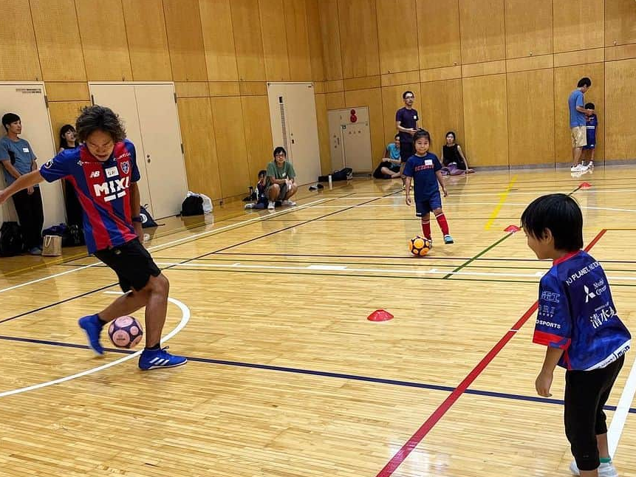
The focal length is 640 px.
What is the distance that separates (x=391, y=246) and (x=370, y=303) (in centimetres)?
256

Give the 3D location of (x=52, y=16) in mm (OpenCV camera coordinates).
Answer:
(-4728, -3958, 11600)

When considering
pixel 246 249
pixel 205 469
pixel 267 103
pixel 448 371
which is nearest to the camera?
pixel 205 469

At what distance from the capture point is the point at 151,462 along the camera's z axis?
3343 mm

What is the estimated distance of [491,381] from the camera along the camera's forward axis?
3.89 metres

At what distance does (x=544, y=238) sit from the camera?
2.43 metres

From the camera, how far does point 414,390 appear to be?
3.87m

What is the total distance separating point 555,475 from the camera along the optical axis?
2828mm

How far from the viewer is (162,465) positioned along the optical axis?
3.30 metres

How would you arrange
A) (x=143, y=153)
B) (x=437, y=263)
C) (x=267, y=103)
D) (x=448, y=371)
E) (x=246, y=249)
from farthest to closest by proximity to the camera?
(x=267, y=103) → (x=143, y=153) → (x=246, y=249) → (x=437, y=263) → (x=448, y=371)

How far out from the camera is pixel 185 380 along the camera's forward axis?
4466 millimetres

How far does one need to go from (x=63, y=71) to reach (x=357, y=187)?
7.37 m

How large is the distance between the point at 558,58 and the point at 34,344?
45.2ft

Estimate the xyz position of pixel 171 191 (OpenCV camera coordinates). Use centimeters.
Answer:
(-317, -101, 1397)

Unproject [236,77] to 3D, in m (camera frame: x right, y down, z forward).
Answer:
(-1.98, -3.91, 15.73)

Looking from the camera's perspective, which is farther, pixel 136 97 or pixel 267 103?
pixel 267 103

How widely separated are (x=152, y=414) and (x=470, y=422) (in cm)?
192

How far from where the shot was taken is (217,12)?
1513 cm

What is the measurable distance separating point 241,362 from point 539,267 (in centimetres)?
342

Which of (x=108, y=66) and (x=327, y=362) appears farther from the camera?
(x=108, y=66)

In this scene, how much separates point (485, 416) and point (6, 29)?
34.6ft

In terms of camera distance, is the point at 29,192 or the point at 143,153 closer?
the point at 29,192

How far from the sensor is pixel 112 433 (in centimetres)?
376
